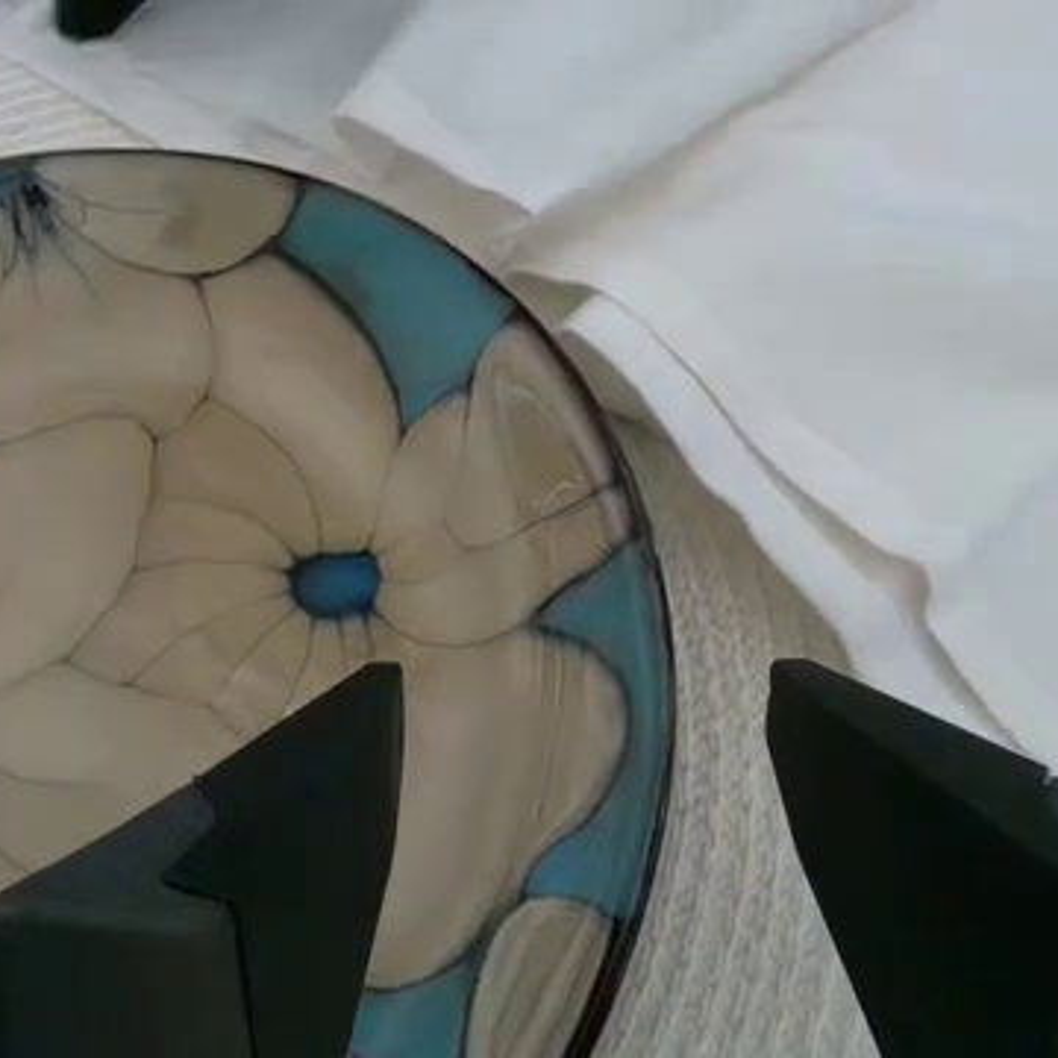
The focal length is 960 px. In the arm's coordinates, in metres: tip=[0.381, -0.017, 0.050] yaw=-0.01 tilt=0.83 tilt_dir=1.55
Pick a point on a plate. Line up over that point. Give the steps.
Plate: at (568, 736)
Spot straight below the gripper: (571, 768)
Gap right in the picture ~ 0.000 m
Gap up in the picture ~ 0.005 m
Picture right, in the arm's axes = (cos(yaw), sin(yaw)) = (cos(-0.01), sin(-0.01)) = (1.000, -0.010)
Picture up, in the arm's axes = (-sin(yaw), cos(yaw)) = (0.010, 1.000)
Move = gap right * picture right + gap up * picture up = 0.000 * (1.000, -0.010) + 0.005 * (0.010, 1.000) = (0.000, 0.005) m
Goal = tip + move = (0.381, -0.017) + (0.000, 0.005) = (0.381, -0.012) m
Distance to move = sqrt(0.000**2 + 0.005**2) = 0.005 m
Lined up before the move (within 0.02 m)? 0.005 < 0.02, so yes
